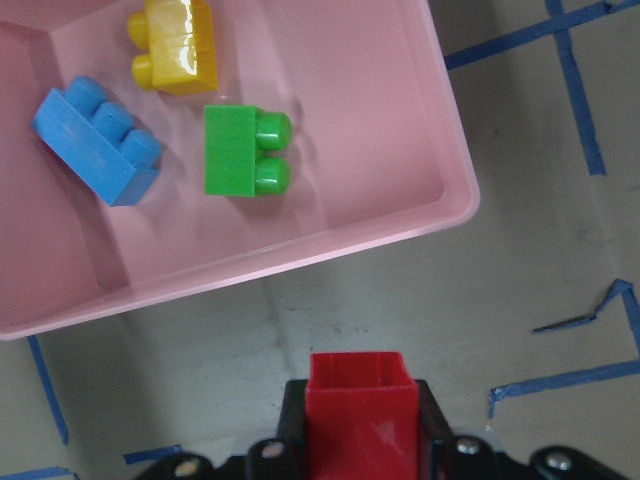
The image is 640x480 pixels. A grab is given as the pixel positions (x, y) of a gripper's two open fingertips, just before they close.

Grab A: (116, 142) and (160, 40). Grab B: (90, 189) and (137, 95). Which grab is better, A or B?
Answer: B

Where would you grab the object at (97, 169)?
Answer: [[126, 98], [126, 211]]

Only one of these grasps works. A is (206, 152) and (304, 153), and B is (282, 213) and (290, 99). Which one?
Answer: A

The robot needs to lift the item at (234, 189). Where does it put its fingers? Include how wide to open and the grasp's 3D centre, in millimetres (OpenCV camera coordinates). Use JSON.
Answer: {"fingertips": [[239, 206], [271, 102]], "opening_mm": 83, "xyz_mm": [-53, -62, 350]}

